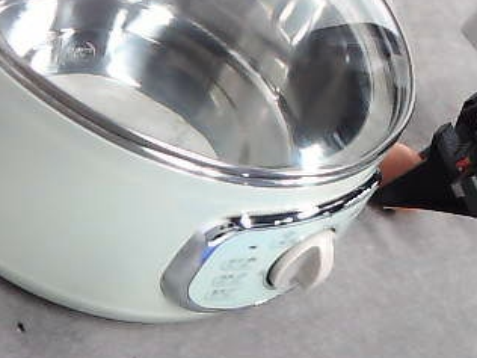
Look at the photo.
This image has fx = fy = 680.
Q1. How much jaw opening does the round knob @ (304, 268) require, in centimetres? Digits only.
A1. 3.4

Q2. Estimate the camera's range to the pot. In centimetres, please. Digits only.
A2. 43.4

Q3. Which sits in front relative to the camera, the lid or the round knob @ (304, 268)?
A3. round knob

